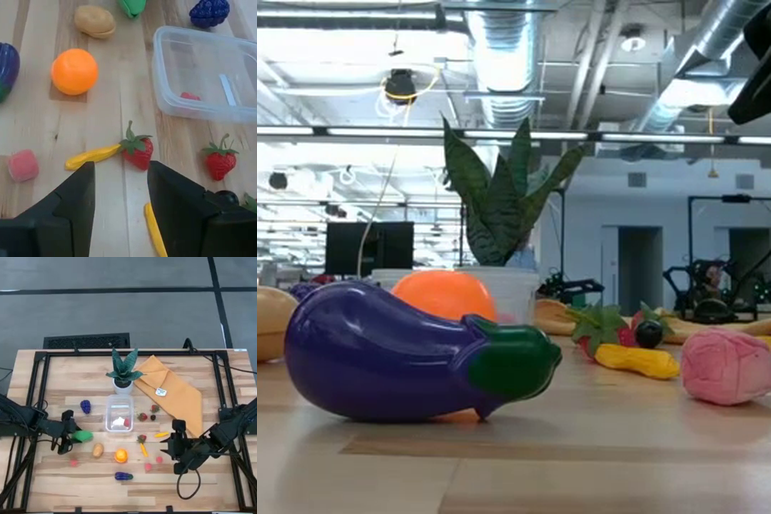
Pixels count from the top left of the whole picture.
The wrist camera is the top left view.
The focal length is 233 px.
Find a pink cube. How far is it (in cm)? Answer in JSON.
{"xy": [23, 166], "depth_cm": 21.5}
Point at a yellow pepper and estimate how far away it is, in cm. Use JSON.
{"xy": [93, 155], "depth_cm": 24.7}
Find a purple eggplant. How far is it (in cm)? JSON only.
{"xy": [1, 70], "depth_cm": 25.0}
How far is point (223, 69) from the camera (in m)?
0.367
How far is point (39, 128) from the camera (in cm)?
25.9
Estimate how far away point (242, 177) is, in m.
0.283
